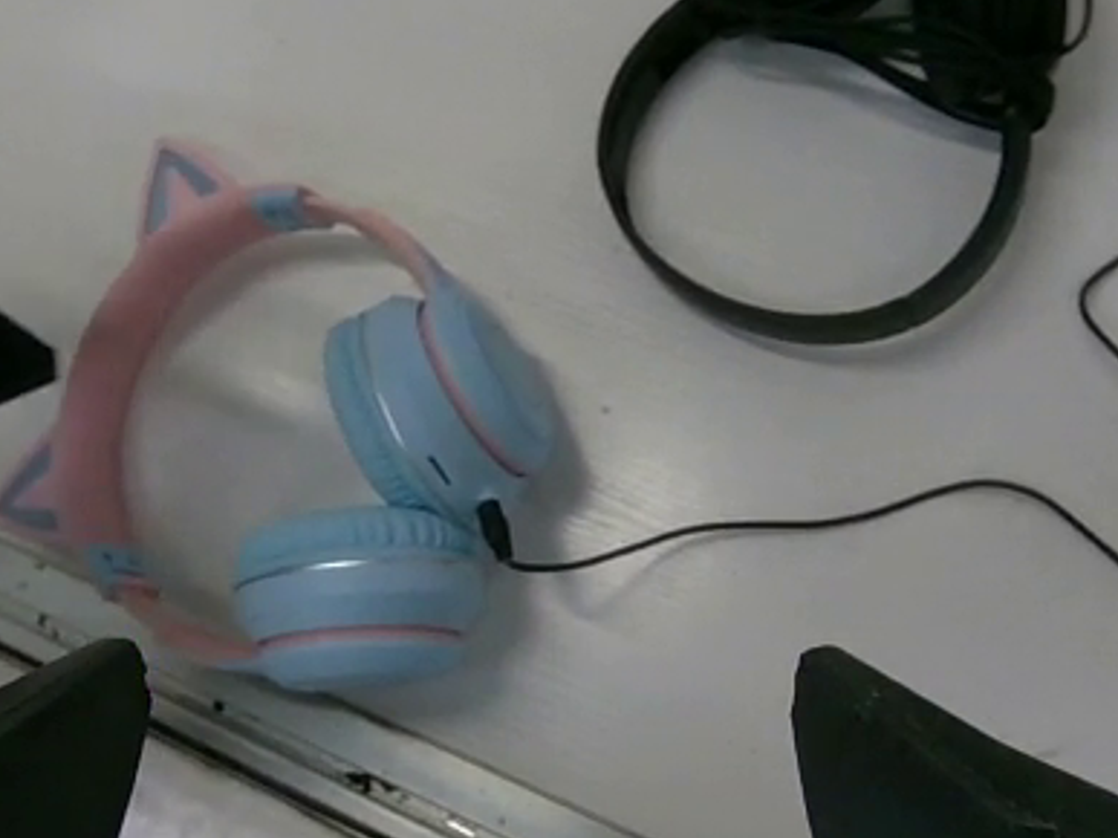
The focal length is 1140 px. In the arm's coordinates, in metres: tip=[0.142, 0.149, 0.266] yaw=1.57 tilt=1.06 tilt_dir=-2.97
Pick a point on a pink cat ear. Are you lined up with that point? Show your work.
Pink cat ear: at (183, 171)
Going straight down, the gripper lands at: (711, 699)
Error right in the picture ≈ -0.195 m
Error up in the picture ≈ 0.204 m
Picture right, in the arm's axes = (cos(yaw), sin(yaw)) = (cos(1.57), sin(1.57)) = (0.001, 1.000)
Picture up, in the arm's axes = (-sin(yaw), cos(yaw)) = (-1.000, 0.001)
Move = error right * picture right + error up * picture up = -0.195 * (0.001, 1.000) + 0.204 * (-1.000, 0.001) = (-0.204, -0.195) m
Goal = tip + move = (0.142, 0.149) + (-0.204, -0.195) = (-0.062, -0.046) m
Length of the move = sqrt((-0.204)^2 + (-0.195)^2) = 0.282 m
Lined up (within 0.02 m)? 0.282 >= 0.02, so no
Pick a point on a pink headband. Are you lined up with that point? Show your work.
Pink headband: at (62, 501)
Going straight down, the gripper lands at: (711, 699)
Error right in the picture ≈ -0.245 m
Error up in the picture ≈ 0.076 m
Picture right, in the arm's axes = (cos(yaw), sin(yaw)) = (cos(1.57), sin(1.57)) = (0.001, 1.000)
Picture up, in the arm's axes = (-sin(yaw), cos(yaw)) = (-1.000, 0.001)
Move = error right * picture right + error up * picture up = -0.245 * (0.001, 1.000) + 0.076 * (-1.000, 0.001) = (-0.076, -0.245) m
Goal = tip + move = (0.142, 0.149) + (-0.076, -0.245) = (0.066, -0.096) m
Length of the move = sqrt((-0.076)^2 + (-0.245)^2) = 0.257 m
Lined up (within 0.02 m)? 0.257 >= 0.02, so no
